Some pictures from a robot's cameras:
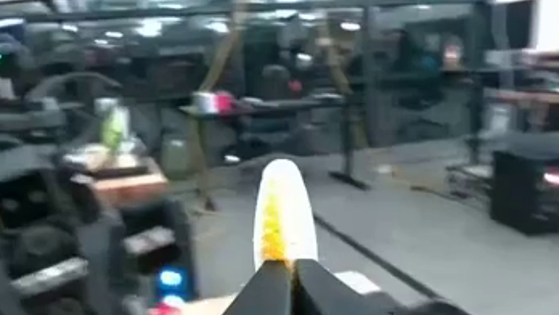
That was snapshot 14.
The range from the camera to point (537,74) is 3.6 metres.
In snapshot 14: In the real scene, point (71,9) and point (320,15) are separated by 2.1 metres, point to point.
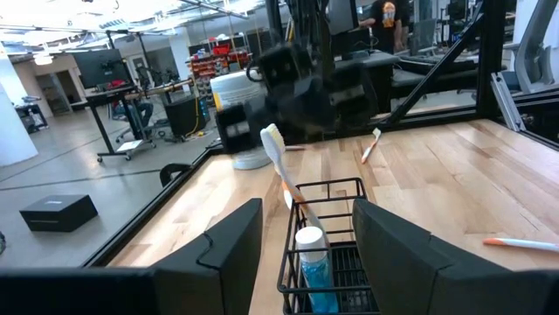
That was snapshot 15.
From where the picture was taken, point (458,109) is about 0.7 metres away.
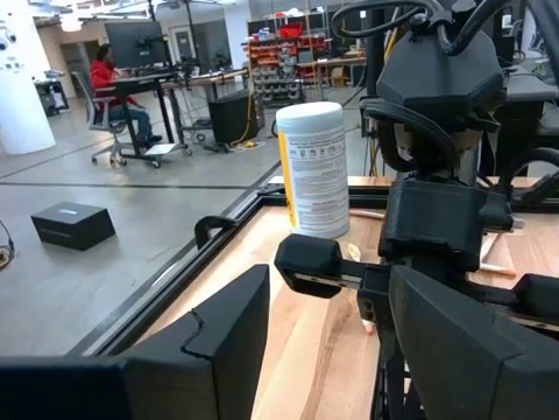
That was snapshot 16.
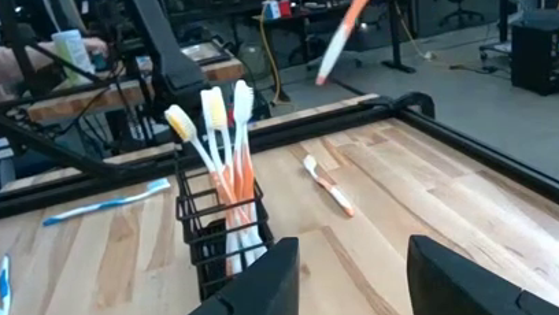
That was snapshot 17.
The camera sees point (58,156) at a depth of 0.7 metres.
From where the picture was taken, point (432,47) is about 4.9 metres away.
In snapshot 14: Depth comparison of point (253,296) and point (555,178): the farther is point (555,178).
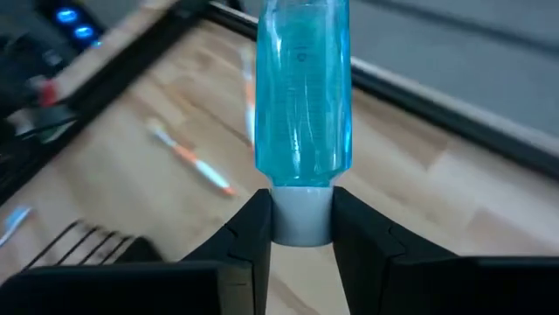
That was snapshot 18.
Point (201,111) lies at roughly 0.4 metres from the camera.
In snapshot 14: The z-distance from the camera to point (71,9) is 4.3 metres.
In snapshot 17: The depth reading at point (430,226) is 0.5 metres.
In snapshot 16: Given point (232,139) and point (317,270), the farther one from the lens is point (232,139).
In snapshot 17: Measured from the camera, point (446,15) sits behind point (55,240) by 4.2 metres.
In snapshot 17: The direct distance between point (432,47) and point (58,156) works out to 4.8 metres.
